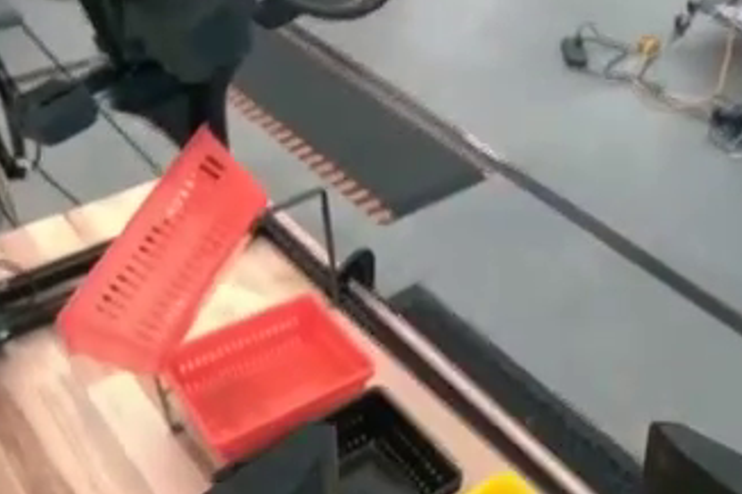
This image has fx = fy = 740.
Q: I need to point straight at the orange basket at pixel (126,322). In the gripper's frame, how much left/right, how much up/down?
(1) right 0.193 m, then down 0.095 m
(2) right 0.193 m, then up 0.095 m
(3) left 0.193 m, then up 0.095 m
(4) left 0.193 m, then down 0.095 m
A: (4)
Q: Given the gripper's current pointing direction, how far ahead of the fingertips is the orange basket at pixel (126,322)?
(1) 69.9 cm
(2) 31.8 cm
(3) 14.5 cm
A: (2)
